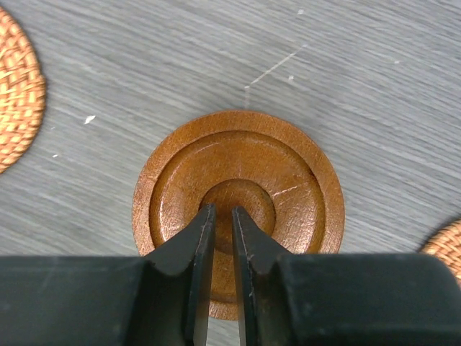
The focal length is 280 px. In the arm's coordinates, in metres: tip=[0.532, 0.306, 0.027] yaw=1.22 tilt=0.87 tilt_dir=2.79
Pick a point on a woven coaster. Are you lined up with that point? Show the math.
Woven coaster: at (21, 79)
Going straight down, the gripper lands at: (222, 210)
Error right in the picture ≈ -0.105 m
Error up in the picture ≈ 0.069 m
Picture right, in the arm's axes = (cos(yaw), sin(yaw)) = (cos(1.22), sin(1.22)) = (0.344, 0.939)
Picture up, in the arm's axes = (-sin(yaw), cos(yaw)) = (-0.939, 0.344)
Move = error right × picture right + error up × picture up = -0.105 × (0.344, 0.939) + 0.069 × (-0.939, 0.344) = (-0.101, -0.075) m
New position = tip + move = (0.532, 0.306) + (-0.101, -0.075) = (0.431, 0.231) m
Distance to move = √((-0.101)² + (-0.075)²) = 0.126 m
Lined up (within 0.02 m)? 0.126 ≥ 0.02, so no
